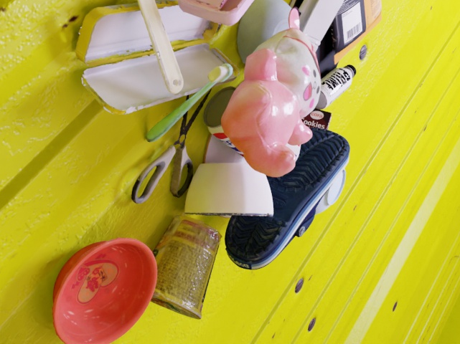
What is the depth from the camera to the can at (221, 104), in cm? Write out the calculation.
Edges: (221, 89), (297, 157)
Actual size across the line of sight: about 13.7 cm
Size in the image = sqrt((297 - 221)^2 + (157 - 89)^2) = 102 px
Focal length: about 660 px
Distance from the camera = focal length * actual size / size in the image = 660 * 13.7 / 102 = 88.6 cm
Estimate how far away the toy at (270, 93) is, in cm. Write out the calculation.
Edges: (298, 11), (240, 151)
Actual size across the line of sight: about 18.6 cm
Size in the image = sqrt((298 - 240)^2 + (151 - 11)^2) = 152 px
Distance from the camera = focal length * actual size / size in the image = 660 * 18.6 / 152 = 80.8 cm
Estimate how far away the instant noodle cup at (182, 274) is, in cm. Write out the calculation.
Edges: (193, 220), (170, 310)
Actual size across the line of sight: about 11.9 cm
Size in the image = sqrt((193 - 170)^2 + (310 - 220)^2) = 93 px
Distance from the camera = focal length * actual size / size in the image = 660 * 11.9 / 93 = 84.5 cm
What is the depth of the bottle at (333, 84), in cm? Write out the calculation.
Edges: (315, 107), (356, 71)
Actual size across the line of sight: about 9.0 cm
Size in the image = sqrt((356 - 315)^2 + (107 - 71)^2) = 55 px
Distance from the camera = focal length * actual size / size in the image = 660 * 9.0 / 55 = 108.0 cm
